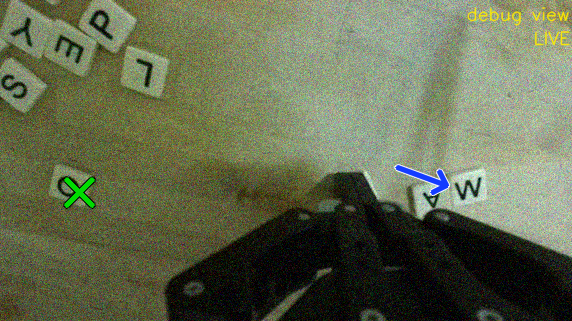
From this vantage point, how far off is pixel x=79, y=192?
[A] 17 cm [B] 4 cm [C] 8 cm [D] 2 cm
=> A
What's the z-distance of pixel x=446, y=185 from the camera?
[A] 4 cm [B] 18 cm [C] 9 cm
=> B
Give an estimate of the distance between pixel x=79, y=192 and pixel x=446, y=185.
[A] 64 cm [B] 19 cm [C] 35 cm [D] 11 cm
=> B
